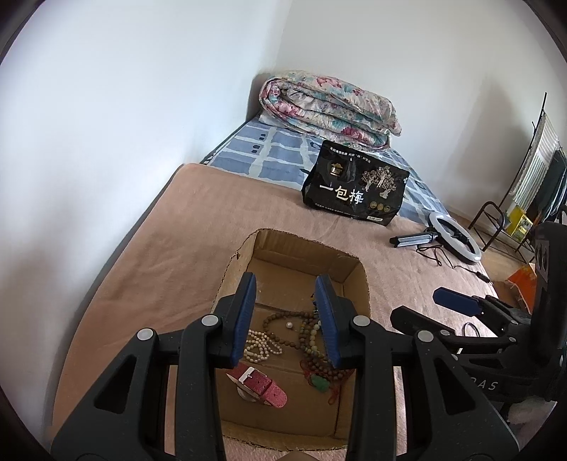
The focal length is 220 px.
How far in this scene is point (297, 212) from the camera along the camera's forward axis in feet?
1.527

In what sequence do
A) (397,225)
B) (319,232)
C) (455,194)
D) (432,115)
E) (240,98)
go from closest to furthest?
1. (319,232)
2. (397,225)
3. (240,98)
4. (432,115)
5. (455,194)

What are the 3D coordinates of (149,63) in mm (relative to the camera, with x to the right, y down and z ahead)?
(-206, -244, 217)

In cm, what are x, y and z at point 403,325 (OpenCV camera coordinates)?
(8.6, 7.4, 12.8)

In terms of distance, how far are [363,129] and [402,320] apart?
1.095m

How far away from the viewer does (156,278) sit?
0.863 ft

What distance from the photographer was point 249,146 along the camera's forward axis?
743 mm

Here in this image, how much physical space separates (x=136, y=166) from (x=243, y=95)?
67.4 centimetres

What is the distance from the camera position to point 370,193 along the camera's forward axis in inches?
18.82

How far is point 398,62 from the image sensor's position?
1066 mm

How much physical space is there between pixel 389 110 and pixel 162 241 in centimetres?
109.7

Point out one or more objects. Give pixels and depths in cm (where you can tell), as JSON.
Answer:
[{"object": "red watch strap", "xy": [260, 385], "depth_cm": 15.0}, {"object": "small pearl string", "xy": [259, 346]}]

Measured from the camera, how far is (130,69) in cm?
18.5

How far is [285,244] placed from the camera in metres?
0.319

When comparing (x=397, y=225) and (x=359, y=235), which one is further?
(x=397, y=225)

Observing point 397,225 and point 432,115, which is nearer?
point 397,225

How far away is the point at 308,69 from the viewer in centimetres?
120.2

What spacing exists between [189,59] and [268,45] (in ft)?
2.705
